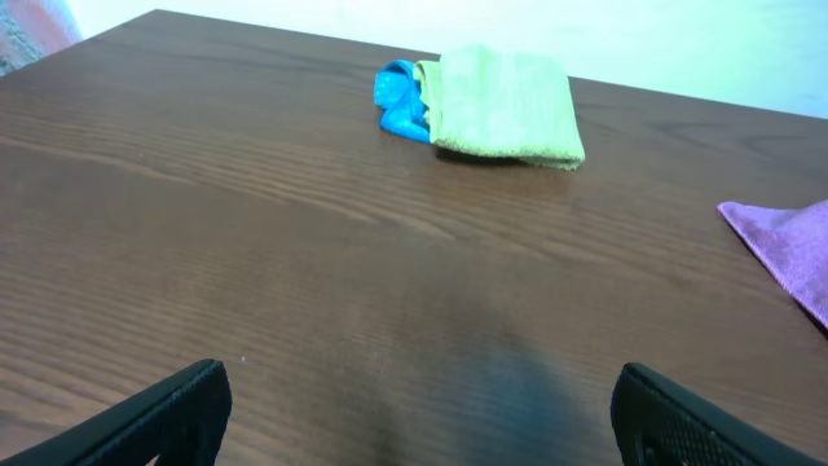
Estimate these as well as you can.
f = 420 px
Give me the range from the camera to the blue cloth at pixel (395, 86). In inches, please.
16.8 in or so.
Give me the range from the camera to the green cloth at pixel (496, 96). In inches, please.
15.0 in or so.
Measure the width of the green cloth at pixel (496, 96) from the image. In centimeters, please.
14.5 cm wide.
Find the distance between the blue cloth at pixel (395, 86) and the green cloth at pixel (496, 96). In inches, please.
Straight line: 4.2 in.
